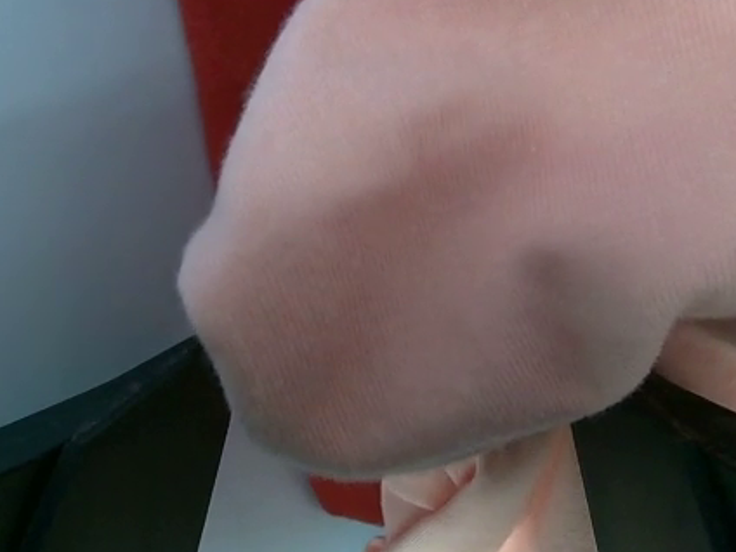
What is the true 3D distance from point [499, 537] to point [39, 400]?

9.9 centimetres

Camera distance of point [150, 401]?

10.8 centimetres

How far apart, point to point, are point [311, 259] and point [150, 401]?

4.3 centimetres

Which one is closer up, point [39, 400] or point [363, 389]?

point [363, 389]

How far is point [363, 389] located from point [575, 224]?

3.3 centimetres

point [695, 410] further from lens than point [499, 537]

no

